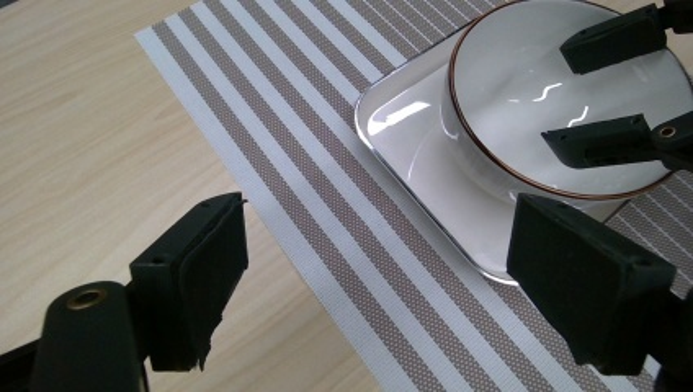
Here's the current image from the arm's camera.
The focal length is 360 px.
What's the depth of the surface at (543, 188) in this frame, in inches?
5.8

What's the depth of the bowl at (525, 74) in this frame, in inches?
8.5

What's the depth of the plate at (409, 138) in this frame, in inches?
9.3

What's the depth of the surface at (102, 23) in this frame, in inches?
10.9

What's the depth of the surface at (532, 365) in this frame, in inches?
7.5

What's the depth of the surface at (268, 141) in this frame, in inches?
9.4

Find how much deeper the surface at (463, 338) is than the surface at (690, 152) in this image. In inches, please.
2.6

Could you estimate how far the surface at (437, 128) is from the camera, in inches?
9.4

